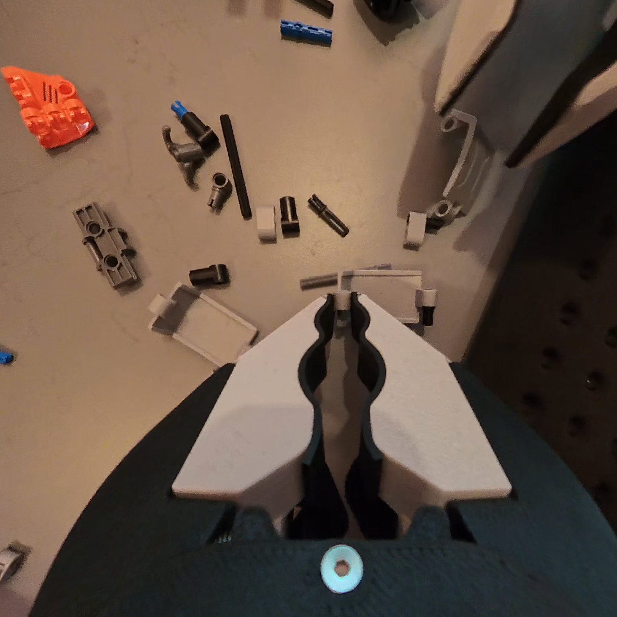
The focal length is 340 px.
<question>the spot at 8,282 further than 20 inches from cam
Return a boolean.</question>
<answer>False</answer>
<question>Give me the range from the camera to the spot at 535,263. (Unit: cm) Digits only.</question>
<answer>14.4</answer>
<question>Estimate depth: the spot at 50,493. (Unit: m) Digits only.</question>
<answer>0.161</answer>
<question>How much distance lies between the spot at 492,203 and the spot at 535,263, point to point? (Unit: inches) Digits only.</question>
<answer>1.5</answer>
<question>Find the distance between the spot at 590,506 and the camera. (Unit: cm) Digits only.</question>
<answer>5.3</answer>
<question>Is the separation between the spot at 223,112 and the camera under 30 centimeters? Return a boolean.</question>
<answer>True</answer>
